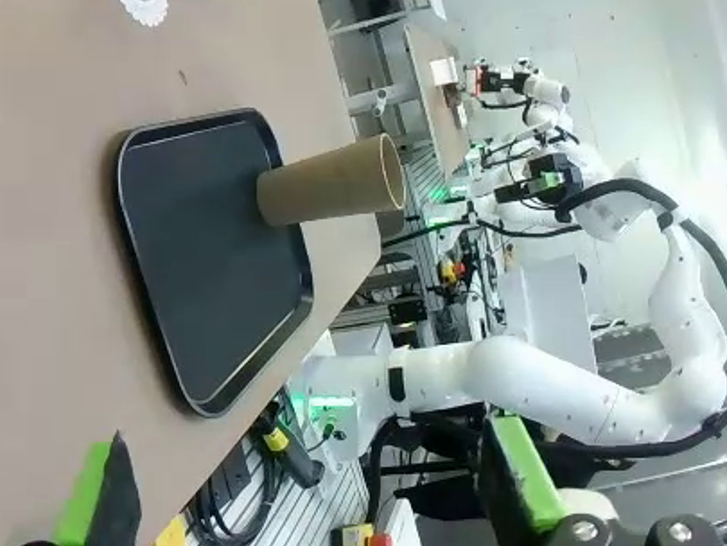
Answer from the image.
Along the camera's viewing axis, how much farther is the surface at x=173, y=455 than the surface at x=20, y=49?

Close to 10.9 centimetres.

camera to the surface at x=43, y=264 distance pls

The camera is 40.3 centimetres from the surface at x=43, y=264.

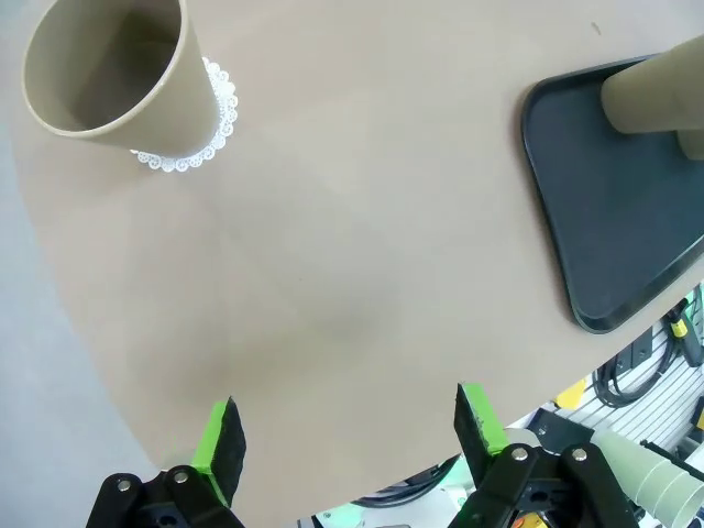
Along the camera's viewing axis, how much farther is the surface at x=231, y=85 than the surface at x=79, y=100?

Close to 10.3 centimetres.

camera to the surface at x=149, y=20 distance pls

The camera is 17.6 centimetres from the surface at x=149, y=20.

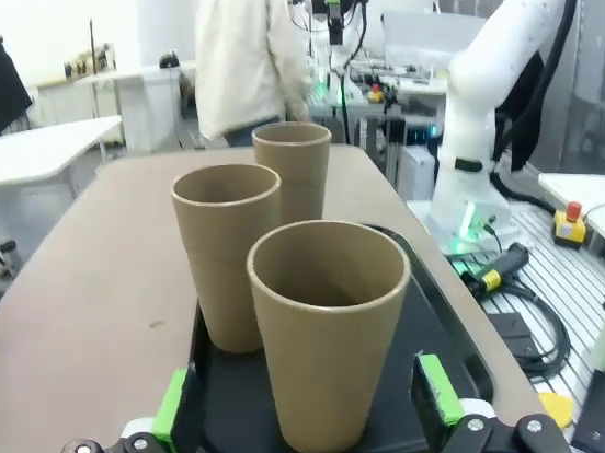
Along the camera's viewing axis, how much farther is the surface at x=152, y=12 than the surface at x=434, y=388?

Close to 330.4 centimetres.

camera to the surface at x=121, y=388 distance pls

The camera is 31.1 centimetres from the surface at x=121, y=388.

